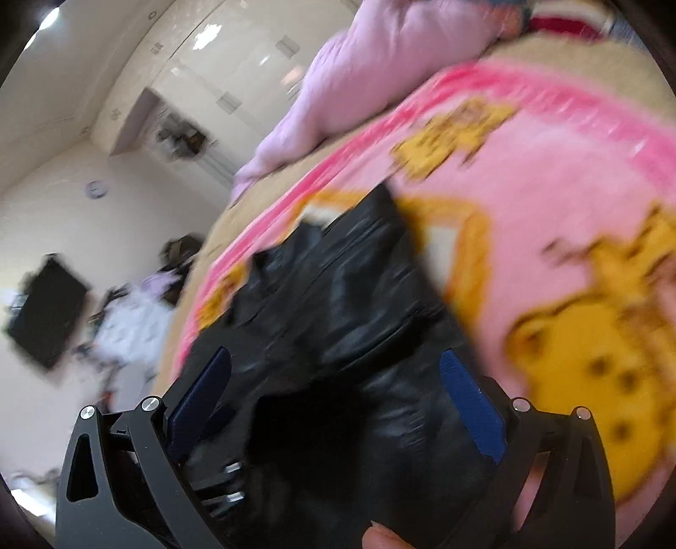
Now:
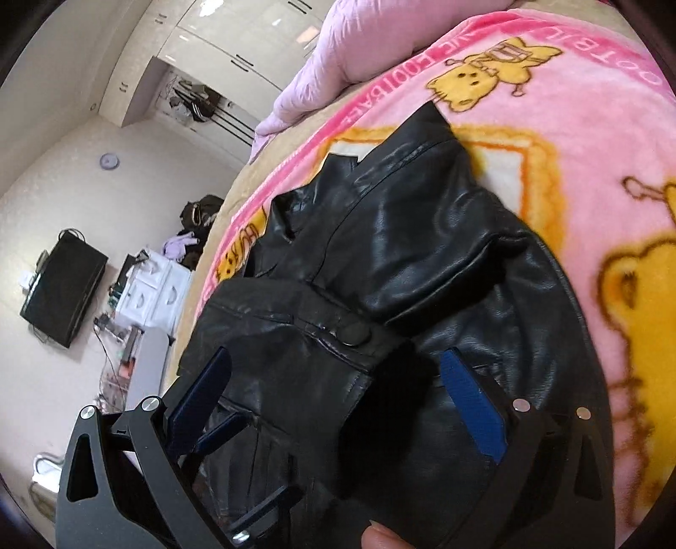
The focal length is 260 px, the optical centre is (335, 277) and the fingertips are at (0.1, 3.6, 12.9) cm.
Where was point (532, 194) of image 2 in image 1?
[463, 264]
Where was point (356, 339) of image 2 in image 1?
[317, 382]
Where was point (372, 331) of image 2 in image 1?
[328, 377]
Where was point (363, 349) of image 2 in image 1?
[323, 389]
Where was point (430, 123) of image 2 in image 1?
[382, 203]
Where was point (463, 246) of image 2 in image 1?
[395, 316]
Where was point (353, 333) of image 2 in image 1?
[314, 378]
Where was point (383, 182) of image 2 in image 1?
[343, 255]
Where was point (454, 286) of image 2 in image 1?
[385, 347]
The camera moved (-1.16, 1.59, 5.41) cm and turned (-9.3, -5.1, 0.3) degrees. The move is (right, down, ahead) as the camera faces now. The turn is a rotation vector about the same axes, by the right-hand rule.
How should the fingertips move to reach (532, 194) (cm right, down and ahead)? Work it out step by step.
In image 1: (463, 264)
Lens distortion: too large to triangulate
Depth by eye ≈ 13.8 cm
Right of the camera ≈ 14.0 cm
Down from the camera ≈ -6.0 cm
From the fingertips = (right, down, depth) - fingertips = (14.0, -6.0, 13.8) - (0.1, 3.6, 12.9) = (13.9, -9.6, 0.9) cm
If I closed now, would that point be between the fingertips? no
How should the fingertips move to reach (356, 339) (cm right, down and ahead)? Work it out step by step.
In image 1: (317, 382)
Lens distortion: too large to triangulate
Depth by eye ≈ 13.8 cm
Right of the camera = (x - centre x) × depth / focal length = (356 - 335) × 13.8 / 260 = 1.1 cm
Down from the camera = (y - centre y) × depth / focal length = (339 - 277) × 13.8 / 260 = 3.3 cm
From the fingertips = (right, down, depth) - fingertips = (1.1, 3.3, 13.8) - (0.1, 3.6, 12.9) = (1.0, -0.3, 0.9) cm
If I closed now, would that point be between the fingertips? maybe
